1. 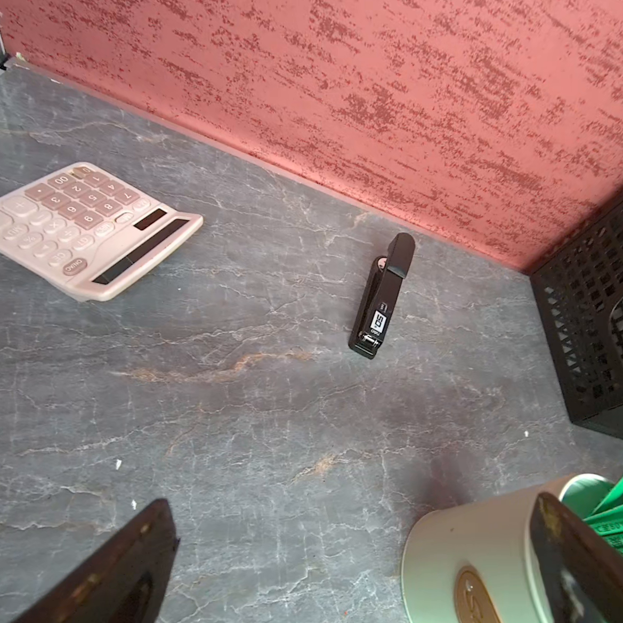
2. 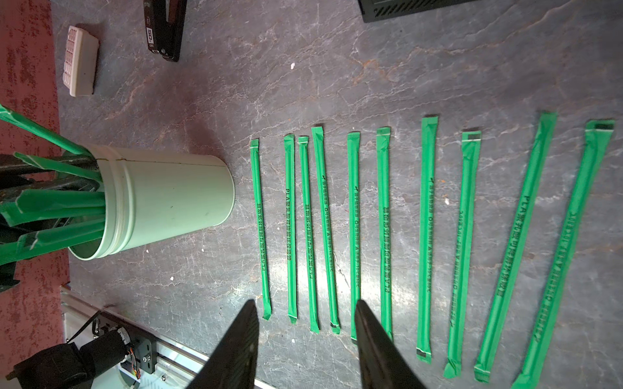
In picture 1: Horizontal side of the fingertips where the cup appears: right
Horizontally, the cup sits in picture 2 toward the left.
